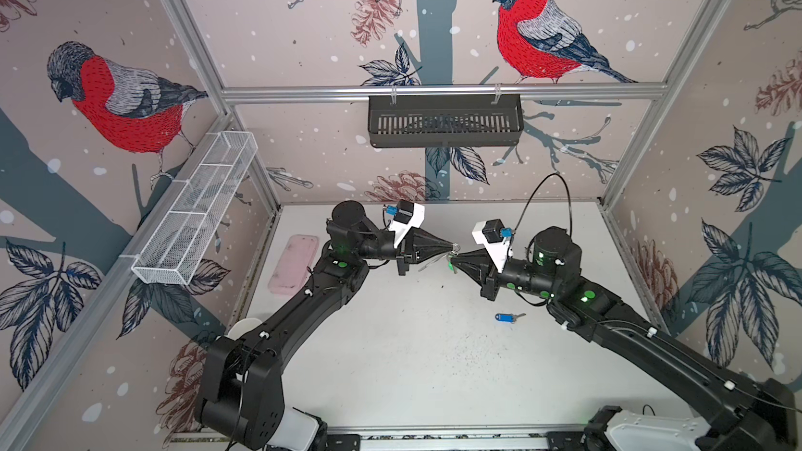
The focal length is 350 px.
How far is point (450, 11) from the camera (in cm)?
84.8
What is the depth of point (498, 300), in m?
0.650
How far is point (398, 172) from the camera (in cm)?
121.4
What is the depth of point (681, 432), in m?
0.509
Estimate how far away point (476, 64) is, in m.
0.941
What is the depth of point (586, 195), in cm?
128.2
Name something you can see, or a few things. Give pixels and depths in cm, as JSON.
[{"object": "blue tagged key", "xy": [510, 318], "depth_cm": 95.0}, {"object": "white wire mesh shelf", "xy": [198, 210], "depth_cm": 80.4}, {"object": "black hanging basket", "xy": [448, 121], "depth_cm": 108.8}, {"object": "pink plastic case", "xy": [292, 267], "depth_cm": 107.0}, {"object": "horizontal aluminium frame bar", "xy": [626, 89], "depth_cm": 95.4}]
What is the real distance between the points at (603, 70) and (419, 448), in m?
1.050
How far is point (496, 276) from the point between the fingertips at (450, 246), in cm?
10.7
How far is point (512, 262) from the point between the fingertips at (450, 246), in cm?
11.8
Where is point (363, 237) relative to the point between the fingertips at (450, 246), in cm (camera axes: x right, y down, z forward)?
-16.0, -1.7, -3.9
